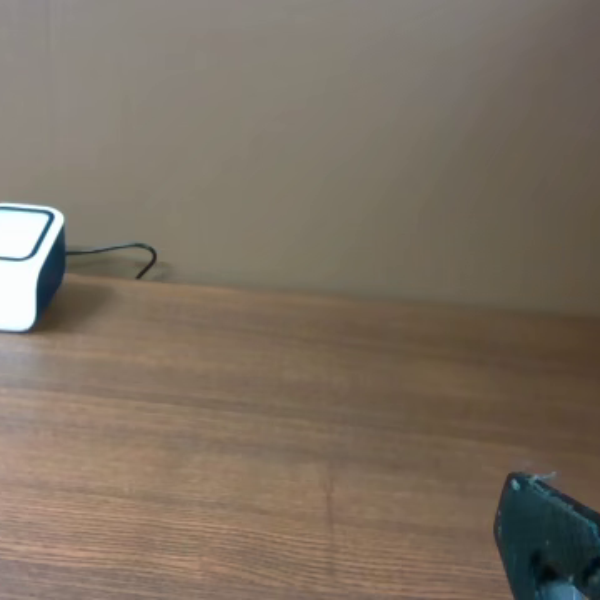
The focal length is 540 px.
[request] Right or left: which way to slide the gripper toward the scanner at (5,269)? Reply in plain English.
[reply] Should be left.
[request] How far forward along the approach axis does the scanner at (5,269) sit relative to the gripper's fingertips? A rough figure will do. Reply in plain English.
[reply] Something like 38 cm.
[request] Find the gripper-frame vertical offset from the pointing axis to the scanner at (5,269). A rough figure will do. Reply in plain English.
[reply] It's 11 cm down in the gripper's frame.
